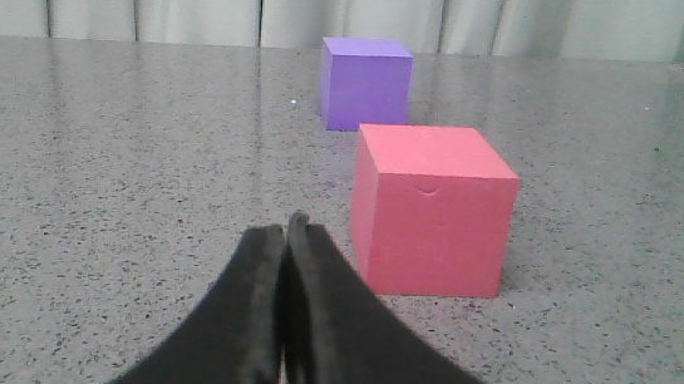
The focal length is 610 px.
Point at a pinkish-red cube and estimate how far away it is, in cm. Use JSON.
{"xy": [434, 192], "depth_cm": 26.0}
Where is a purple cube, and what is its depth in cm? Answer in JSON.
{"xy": [364, 70], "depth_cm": 45.6}
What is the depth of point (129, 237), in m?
0.313
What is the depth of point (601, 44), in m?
0.744
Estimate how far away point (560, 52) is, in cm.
74.5
